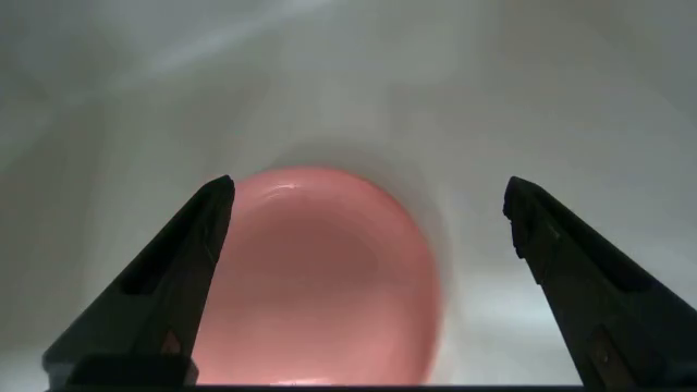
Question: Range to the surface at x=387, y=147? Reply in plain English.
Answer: 25.2 cm from the camera.

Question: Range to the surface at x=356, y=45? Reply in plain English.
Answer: 33.9 cm from the camera.

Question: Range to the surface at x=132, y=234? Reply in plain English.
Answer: 30.6 cm from the camera.

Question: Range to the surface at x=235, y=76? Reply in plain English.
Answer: 39.2 cm from the camera.

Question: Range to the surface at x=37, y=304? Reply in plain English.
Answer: 30.6 cm from the camera.

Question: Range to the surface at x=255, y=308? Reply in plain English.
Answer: 22.1 cm from the camera.

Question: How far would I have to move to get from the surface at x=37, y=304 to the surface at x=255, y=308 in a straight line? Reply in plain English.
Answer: About 22.9 cm apart.

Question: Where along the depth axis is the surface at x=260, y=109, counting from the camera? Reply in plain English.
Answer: Maybe 34.5 cm.

